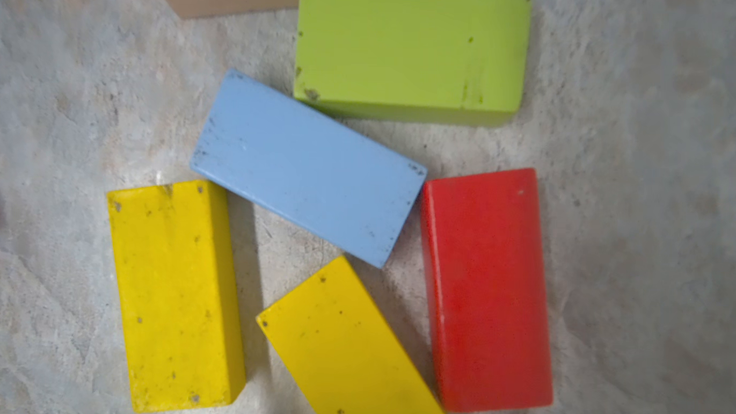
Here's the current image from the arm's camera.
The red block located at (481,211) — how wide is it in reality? 3.1 cm
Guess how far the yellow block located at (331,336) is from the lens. 10.1 cm
